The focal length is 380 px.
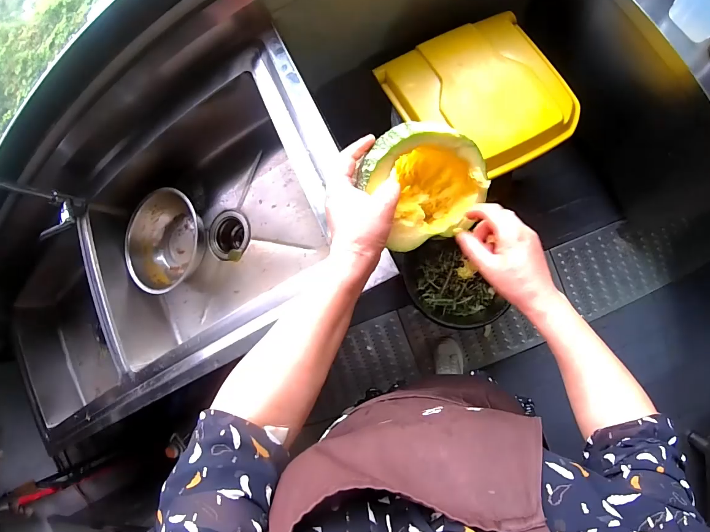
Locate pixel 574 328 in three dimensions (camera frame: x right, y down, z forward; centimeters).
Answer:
(21.5, 6.1, 32.4)

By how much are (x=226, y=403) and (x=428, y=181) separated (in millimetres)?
370

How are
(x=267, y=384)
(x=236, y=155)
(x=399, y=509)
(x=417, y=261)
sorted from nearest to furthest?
1. (x=399, y=509)
2. (x=267, y=384)
3. (x=236, y=155)
4. (x=417, y=261)

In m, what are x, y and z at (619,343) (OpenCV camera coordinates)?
(0.985, 0.289, 1.137)

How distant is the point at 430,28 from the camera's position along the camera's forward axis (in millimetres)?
858

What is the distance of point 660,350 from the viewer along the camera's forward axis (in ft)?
3.57

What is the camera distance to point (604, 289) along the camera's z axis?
1.15 metres

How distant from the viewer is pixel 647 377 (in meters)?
1.10

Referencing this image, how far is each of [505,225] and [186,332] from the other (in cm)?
76.2

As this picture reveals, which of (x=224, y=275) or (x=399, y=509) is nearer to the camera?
(x=399, y=509)

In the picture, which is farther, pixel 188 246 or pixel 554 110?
pixel 188 246

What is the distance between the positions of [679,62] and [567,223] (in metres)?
0.83

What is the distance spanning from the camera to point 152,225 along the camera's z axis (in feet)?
2.79

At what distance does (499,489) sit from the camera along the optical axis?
7.59 inches

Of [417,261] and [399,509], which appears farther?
[417,261]

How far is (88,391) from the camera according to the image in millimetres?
948

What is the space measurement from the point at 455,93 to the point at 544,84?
0.714 feet

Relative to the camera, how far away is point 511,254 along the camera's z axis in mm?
357

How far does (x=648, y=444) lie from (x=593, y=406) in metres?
0.07

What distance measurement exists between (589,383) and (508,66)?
0.73m

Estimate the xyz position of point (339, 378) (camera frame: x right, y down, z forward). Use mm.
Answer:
(-66, 435, 1413)

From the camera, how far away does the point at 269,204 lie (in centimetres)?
82.2

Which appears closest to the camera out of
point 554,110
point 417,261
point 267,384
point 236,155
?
point 267,384
